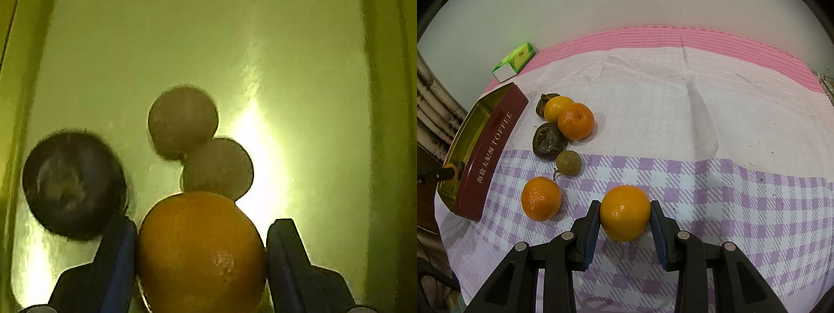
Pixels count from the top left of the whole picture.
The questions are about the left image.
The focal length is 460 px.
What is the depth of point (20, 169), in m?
0.169
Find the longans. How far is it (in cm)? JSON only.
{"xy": [183, 121], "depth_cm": 15.7}
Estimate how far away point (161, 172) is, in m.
0.171
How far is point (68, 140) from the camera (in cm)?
14.9
